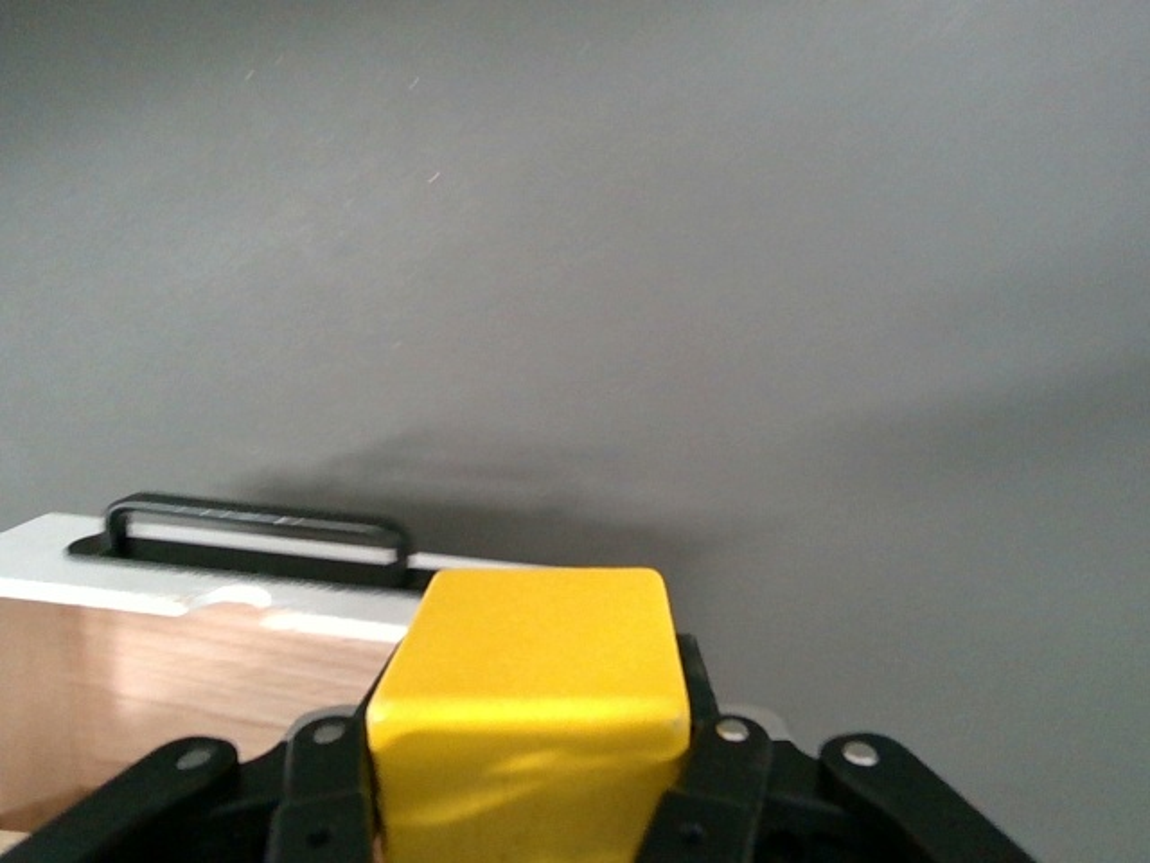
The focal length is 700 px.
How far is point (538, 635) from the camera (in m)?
0.124
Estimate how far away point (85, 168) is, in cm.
45.8
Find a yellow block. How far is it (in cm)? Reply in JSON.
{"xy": [529, 718], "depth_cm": 10.6}
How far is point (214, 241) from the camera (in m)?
0.465
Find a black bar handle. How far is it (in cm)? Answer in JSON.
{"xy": [381, 531], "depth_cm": 36.9}
